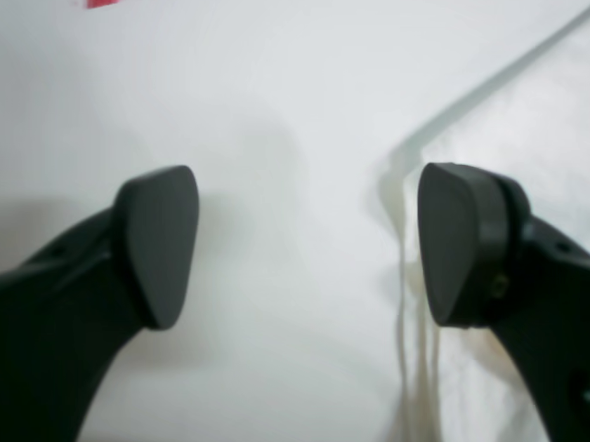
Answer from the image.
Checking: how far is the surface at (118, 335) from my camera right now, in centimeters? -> It's about 8.4 cm away.
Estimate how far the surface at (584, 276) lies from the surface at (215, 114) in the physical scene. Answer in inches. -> About 7.9 in apart.
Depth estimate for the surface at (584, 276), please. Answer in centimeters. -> Close to 6.1 cm.
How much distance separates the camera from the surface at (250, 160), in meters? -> 0.214 m.
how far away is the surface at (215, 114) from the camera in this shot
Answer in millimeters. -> That's 222 mm.
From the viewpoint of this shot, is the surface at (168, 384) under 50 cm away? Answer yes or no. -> Yes
